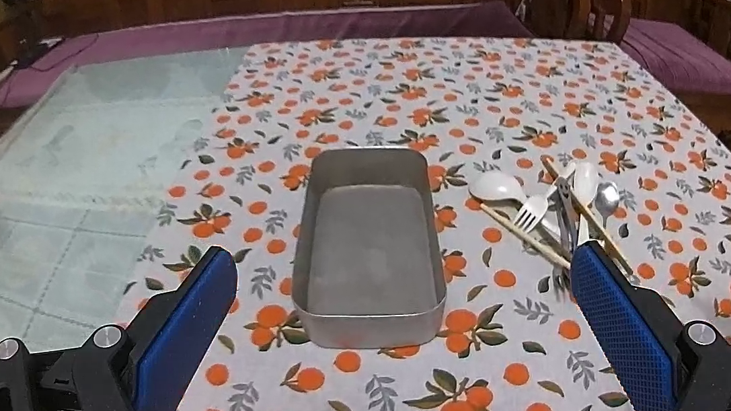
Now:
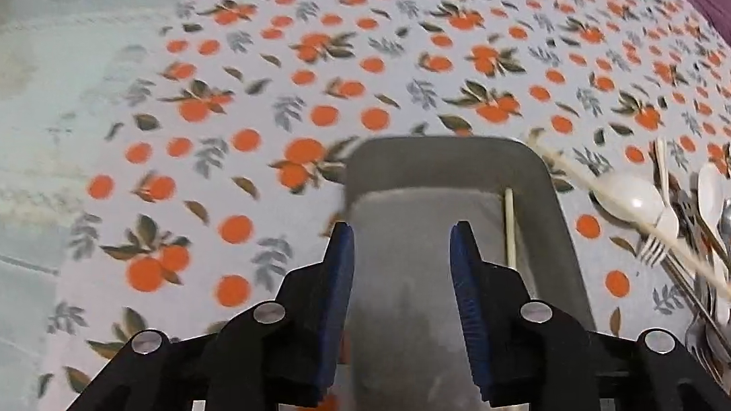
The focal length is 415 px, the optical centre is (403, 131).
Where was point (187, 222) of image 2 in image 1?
[230, 206]
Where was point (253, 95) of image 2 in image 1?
[271, 144]
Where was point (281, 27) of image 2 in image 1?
[290, 106]
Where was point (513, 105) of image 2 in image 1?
[434, 141]
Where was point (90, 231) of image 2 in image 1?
[170, 212]
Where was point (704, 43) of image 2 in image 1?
[628, 83]
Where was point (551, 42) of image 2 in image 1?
[474, 101]
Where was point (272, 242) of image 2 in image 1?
[277, 212]
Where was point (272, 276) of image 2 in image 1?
[275, 227]
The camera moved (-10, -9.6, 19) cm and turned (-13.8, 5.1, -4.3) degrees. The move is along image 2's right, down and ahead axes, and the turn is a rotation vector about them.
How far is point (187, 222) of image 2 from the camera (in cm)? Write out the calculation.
In image 1: (230, 206)
Lens distortion: too large to triangulate
Depth by eye ≈ 23.9 cm
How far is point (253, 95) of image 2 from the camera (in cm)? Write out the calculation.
In image 1: (271, 144)
Lens distortion: too large to triangulate
Depth by eye ≈ 32.3 cm
